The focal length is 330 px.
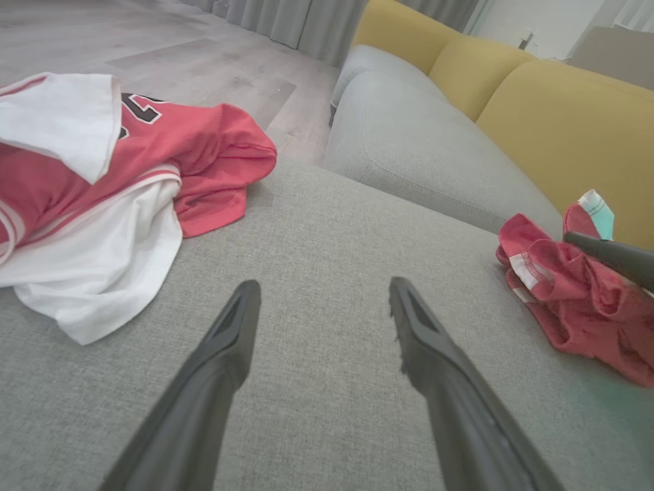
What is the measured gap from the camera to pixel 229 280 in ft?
0.700

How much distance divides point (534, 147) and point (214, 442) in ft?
4.214

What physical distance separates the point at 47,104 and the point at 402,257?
0.954ft

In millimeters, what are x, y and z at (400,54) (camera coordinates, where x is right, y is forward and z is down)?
(549, 2544, -1432)

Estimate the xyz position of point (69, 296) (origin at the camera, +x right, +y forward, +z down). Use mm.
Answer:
(-122, 153, 24)

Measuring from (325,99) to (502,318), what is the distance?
2203mm

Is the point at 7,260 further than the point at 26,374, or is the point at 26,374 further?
the point at 7,260

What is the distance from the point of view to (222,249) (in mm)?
233

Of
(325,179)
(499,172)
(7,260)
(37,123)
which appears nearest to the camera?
(7,260)

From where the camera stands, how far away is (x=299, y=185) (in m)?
0.353

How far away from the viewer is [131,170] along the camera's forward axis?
0.204 m

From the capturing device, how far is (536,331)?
288 mm

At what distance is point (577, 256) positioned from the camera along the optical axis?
27.1 cm

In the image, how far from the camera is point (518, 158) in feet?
3.745

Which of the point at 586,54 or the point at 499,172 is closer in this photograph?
the point at 499,172

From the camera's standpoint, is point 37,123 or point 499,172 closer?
point 37,123

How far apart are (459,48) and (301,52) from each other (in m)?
1.776

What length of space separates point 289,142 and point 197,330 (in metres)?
1.355

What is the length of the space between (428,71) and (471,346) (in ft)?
9.076

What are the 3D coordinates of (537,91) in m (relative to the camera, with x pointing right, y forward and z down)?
(0.748, 1.187, -0.546)

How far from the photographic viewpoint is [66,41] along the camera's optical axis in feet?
4.630

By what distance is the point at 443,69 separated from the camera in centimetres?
222.0

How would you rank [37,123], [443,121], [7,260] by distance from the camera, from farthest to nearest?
[443,121], [37,123], [7,260]
